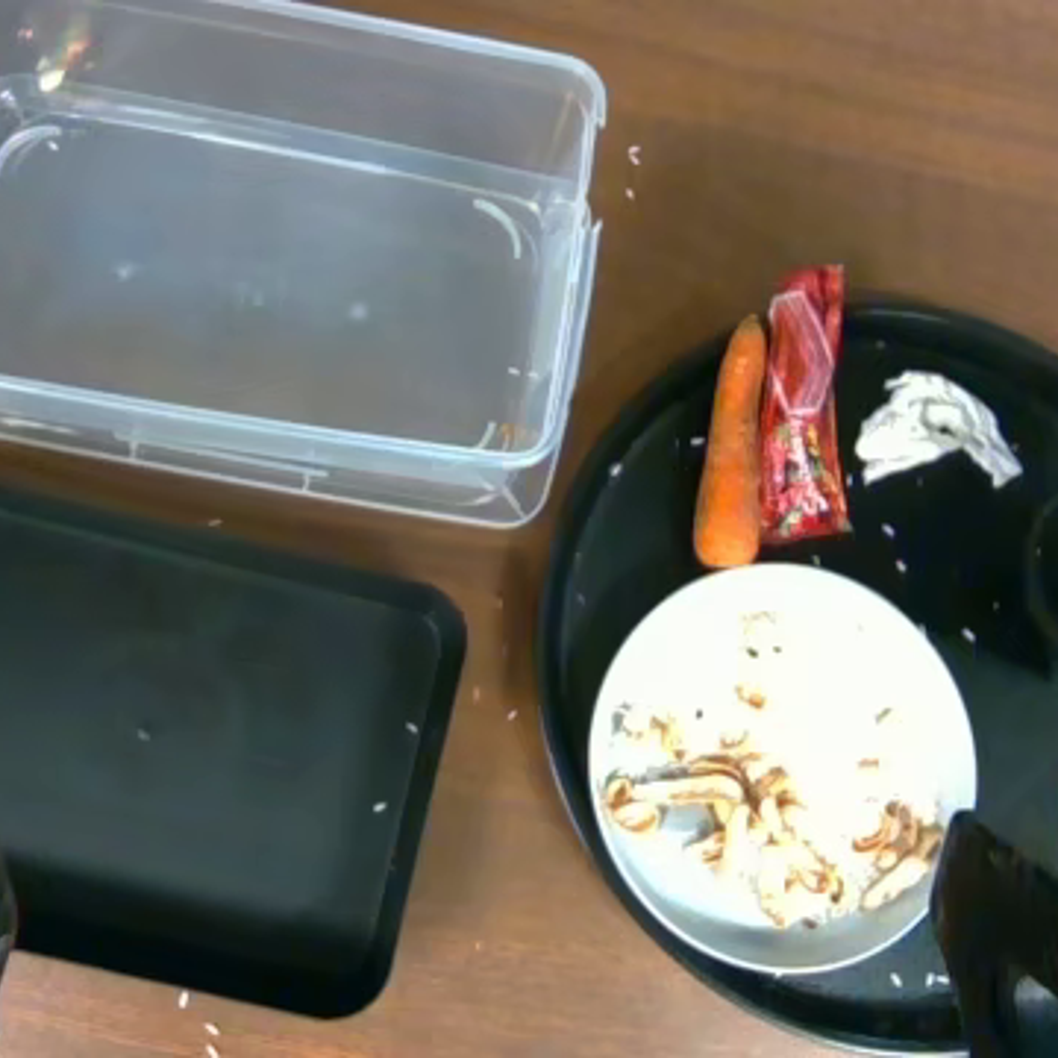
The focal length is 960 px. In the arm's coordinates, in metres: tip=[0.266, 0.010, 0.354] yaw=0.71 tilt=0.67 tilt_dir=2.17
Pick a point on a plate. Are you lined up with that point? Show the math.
Plate: at (853, 665)
Spot straight below the gripper: (414, 760)
Offset right in the picture ≈ 0.212 m
Offset up in the picture ≈ 0.046 m
Picture right, in the arm's axes = (cos(yaw), sin(yaw)) = (cos(0.71), sin(0.71)) = (0.758, 0.652)
Picture up, in the arm's axes = (-sin(yaw), cos(yaw)) = (-0.652, 0.758)
Move = offset right × picture right + offset up × picture up = 0.212 × (0.758, 0.652) + 0.046 × (-0.652, 0.758) = (0.131, 0.173) m
New position = tip + move = (0.266, 0.010) + (0.131, 0.173) = (0.397, 0.183) m
Length of the move = √(0.131² + 0.173²) = 0.217 m
Lined up (within 0.02 m)? 0.217 ≥ 0.02, so no
